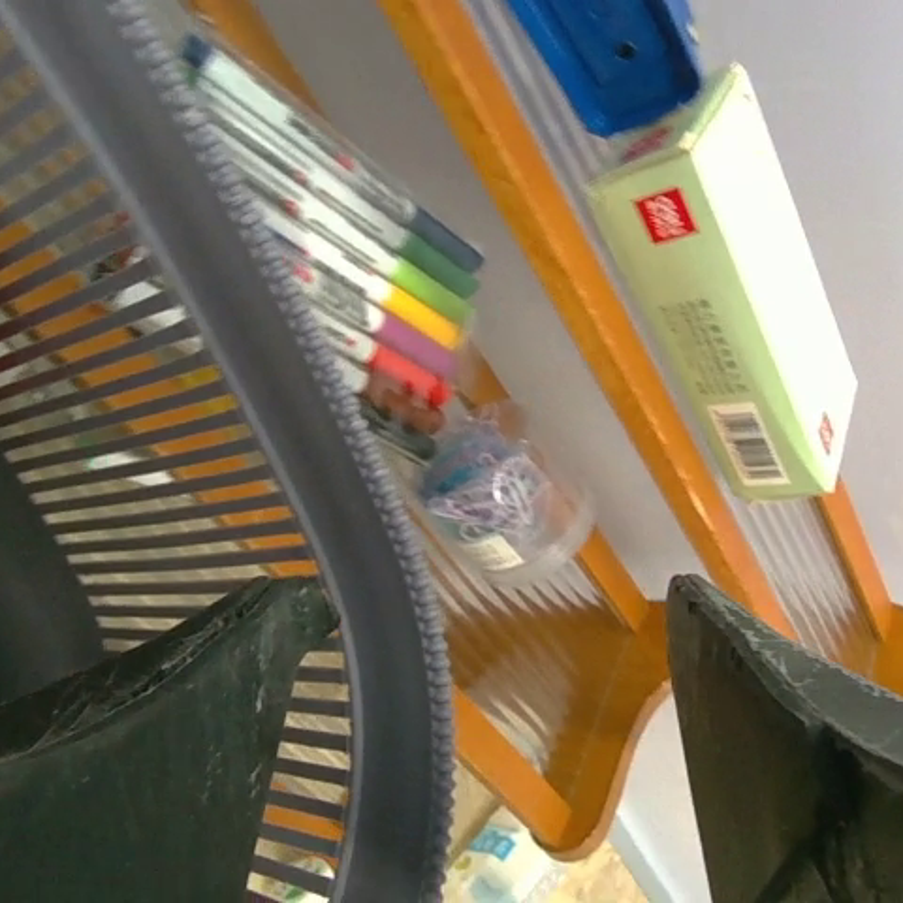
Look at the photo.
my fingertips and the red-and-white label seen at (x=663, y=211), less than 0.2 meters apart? yes
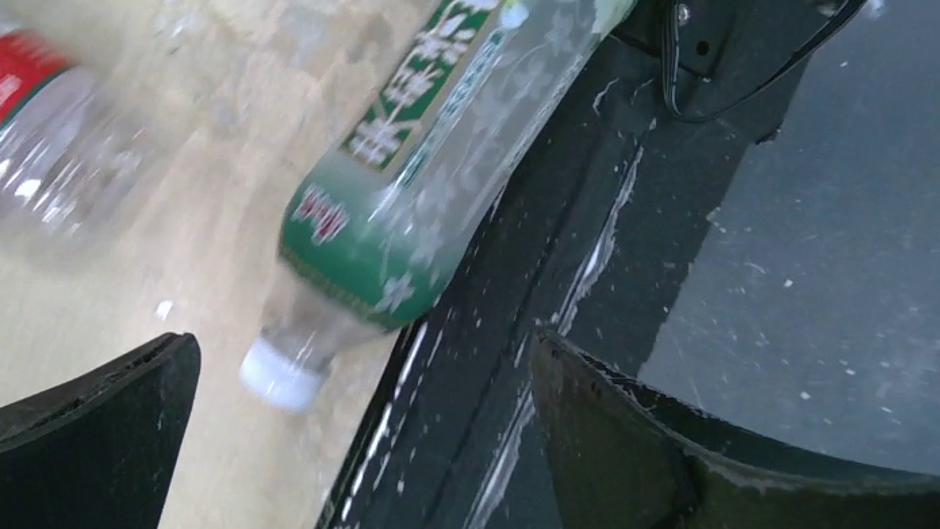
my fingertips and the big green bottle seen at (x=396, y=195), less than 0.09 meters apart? yes
